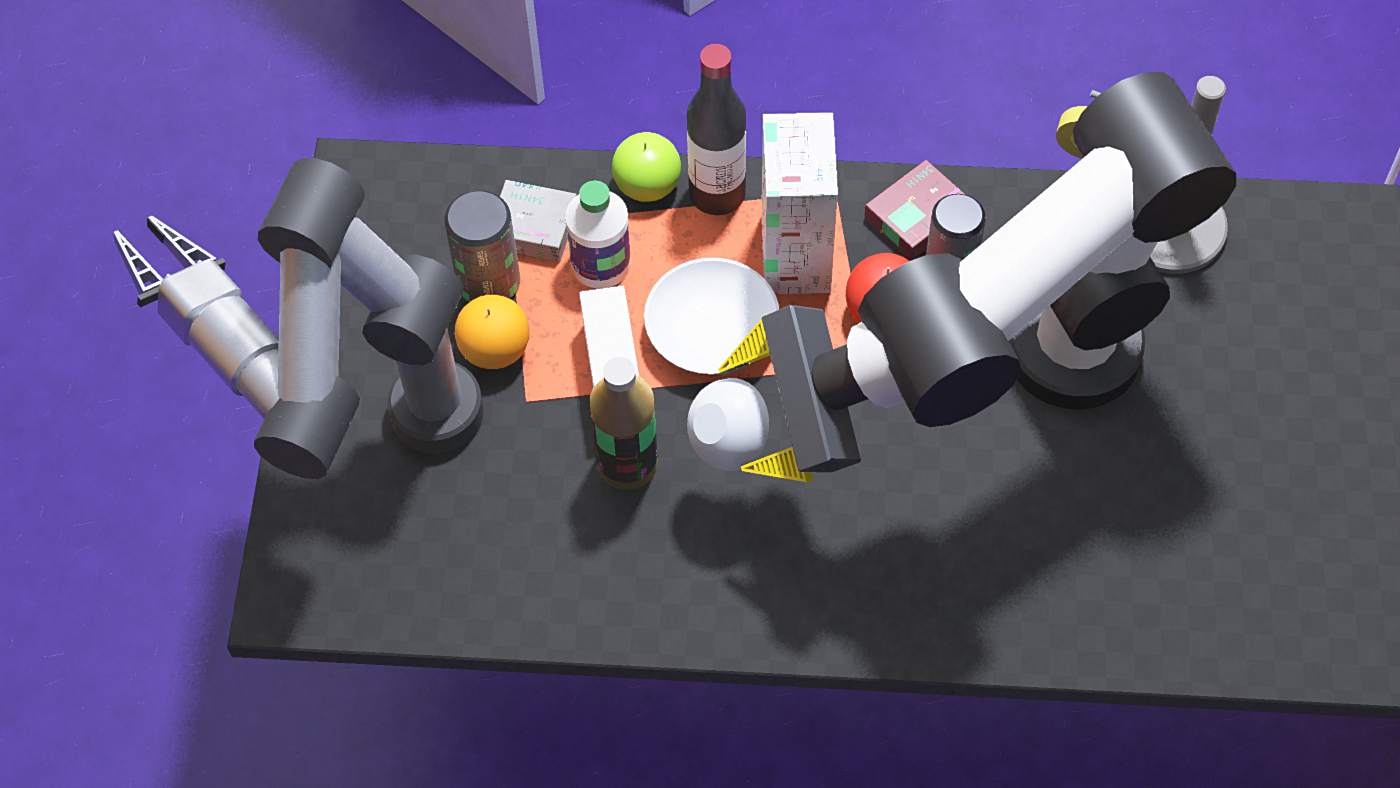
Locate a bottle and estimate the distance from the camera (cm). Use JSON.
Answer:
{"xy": [598, 236], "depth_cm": 229.3}

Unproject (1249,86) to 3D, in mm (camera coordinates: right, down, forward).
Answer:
(785, -439, 3287)

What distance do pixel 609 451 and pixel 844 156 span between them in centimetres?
114.8

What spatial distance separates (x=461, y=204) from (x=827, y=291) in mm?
386

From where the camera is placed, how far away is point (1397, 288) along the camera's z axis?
2361 mm

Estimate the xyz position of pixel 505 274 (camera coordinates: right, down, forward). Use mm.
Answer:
(-196, -121, 2321)

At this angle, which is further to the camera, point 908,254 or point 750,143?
point 750,143

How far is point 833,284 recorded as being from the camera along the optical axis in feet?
7.78

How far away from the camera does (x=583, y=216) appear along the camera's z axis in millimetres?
2288

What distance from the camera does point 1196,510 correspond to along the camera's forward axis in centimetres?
223.9

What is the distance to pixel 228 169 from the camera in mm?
3240

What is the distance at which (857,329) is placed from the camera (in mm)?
2036

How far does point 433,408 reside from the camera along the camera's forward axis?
2.24 m

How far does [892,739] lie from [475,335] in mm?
851

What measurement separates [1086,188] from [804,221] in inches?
13.20

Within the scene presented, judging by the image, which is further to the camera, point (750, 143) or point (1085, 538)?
point (750, 143)

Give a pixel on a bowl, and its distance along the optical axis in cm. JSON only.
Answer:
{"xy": [728, 424], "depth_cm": 212.6}

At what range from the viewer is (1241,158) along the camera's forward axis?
10.581 ft

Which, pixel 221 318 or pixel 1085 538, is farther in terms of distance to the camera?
pixel 1085 538
